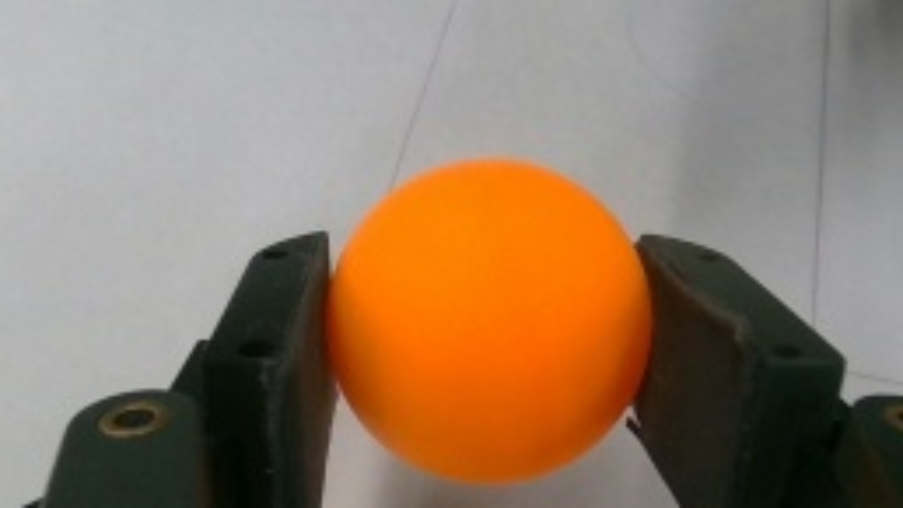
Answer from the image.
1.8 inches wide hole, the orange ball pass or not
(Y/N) Y
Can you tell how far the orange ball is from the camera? about 2.9 inches
